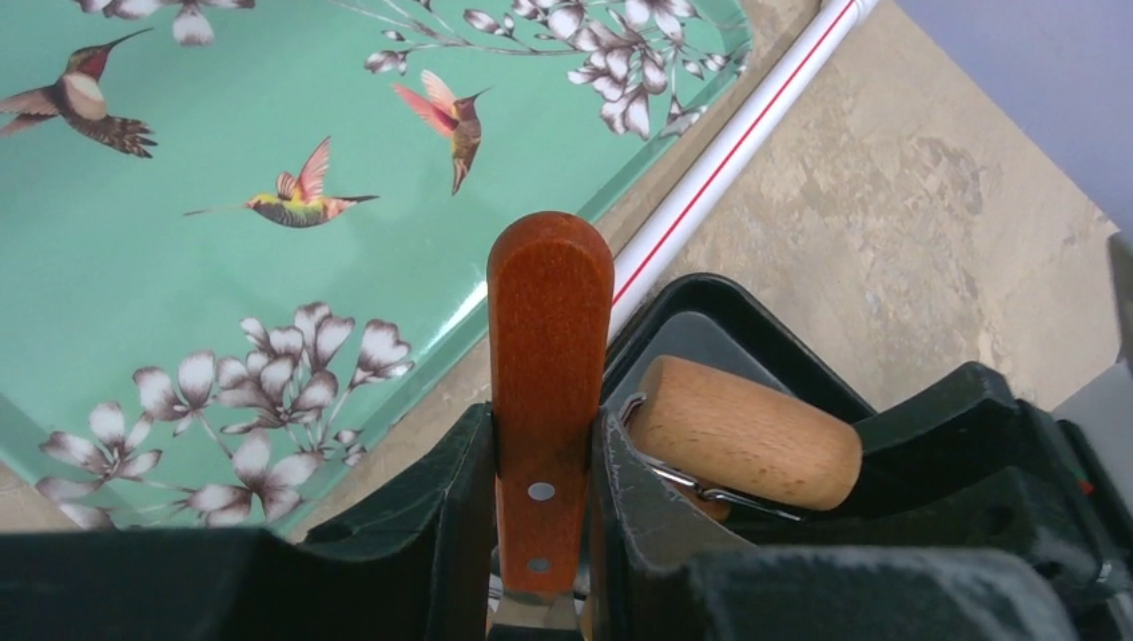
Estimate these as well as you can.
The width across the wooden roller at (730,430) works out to 29 millimeters.
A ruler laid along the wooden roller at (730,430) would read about 61 millimeters.
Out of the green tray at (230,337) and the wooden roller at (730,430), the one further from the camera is the green tray.
